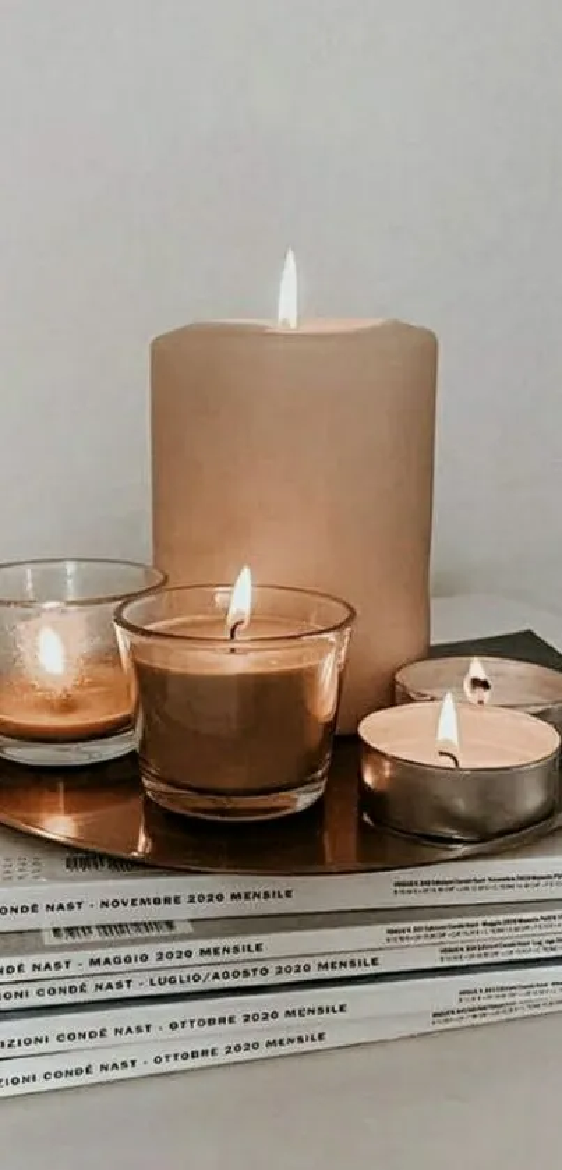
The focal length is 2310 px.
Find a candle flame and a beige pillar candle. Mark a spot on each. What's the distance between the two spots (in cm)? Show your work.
Candle flame: at (289, 293), depth ≈ 57.7 cm
Beige pillar candle: at (303, 473), depth ≈ 56.1 cm
Offset in the image plane ≈ 4.6 cm
Depth offset = 57.7 − 56.1 = 1.6 cm
Total distance = √(offset in the image plane² + depth offset²) = √(4.6² + 1.6²) = 4.9 cm
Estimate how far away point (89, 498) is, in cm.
73.5
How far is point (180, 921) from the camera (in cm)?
49.2
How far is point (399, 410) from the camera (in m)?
0.566
